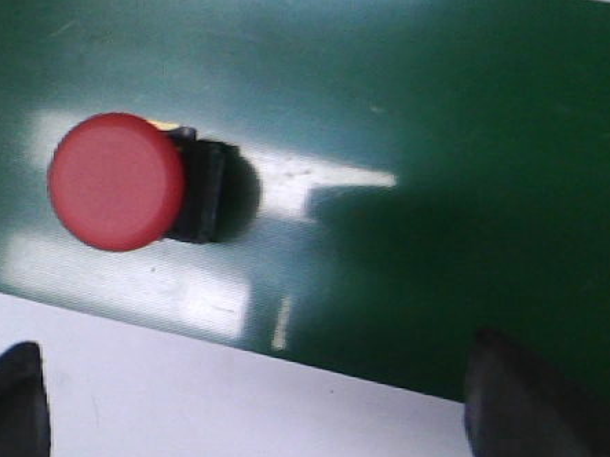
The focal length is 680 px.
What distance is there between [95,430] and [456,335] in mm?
190

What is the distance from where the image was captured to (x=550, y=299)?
0.799ft

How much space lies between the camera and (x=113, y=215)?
180mm

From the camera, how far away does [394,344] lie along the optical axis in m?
0.25

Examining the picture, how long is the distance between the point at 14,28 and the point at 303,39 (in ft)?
0.37

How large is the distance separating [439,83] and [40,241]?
0.16 metres

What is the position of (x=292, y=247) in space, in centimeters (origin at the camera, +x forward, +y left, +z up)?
(25.1, 0.5, -0.7)

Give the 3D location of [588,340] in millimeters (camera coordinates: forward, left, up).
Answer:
(243, -96, -38)

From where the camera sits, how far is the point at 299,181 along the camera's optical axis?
0.819ft

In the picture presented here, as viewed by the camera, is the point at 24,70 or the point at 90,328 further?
the point at 90,328

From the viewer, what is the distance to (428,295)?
0.810 ft

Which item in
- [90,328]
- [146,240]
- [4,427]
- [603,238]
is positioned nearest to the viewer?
[4,427]

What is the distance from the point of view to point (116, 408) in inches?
13.10

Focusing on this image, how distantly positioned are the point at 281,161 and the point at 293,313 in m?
0.06

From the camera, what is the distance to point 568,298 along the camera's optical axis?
24.3 cm

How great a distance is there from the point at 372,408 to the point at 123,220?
18.3cm

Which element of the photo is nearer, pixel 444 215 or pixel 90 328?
pixel 444 215

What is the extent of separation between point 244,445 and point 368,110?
175 mm

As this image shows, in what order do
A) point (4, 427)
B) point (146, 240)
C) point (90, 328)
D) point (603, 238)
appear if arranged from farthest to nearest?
point (90, 328), point (603, 238), point (146, 240), point (4, 427)

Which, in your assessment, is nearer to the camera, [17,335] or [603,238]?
[603,238]

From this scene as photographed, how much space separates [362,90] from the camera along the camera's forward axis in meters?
0.25

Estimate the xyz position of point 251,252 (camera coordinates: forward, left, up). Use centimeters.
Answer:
(25.2, 2.0, -0.9)

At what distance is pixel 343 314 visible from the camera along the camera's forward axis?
0.25m
